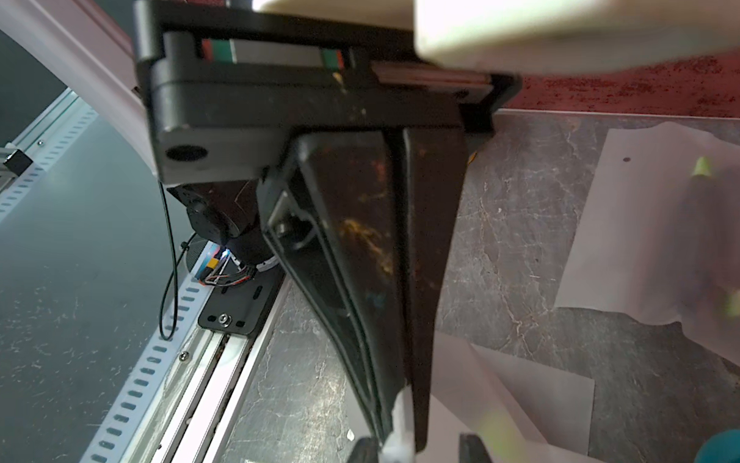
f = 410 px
distance camera the point at column 372, row 137
Answer in cm. Digits only. Answer: 9.6
between the point at column 253, row 434 and the point at column 220, row 93 which is further from camera Answer: point at column 253, row 434
Depth of the point at column 527, row 244 from the viewer? Answer in cm. Digits only. Answer: 42.9
Going by depth from the camera, is the point at column 132, row 356 the nearer one relative to the point at column 411, row 218? Answer: Nope
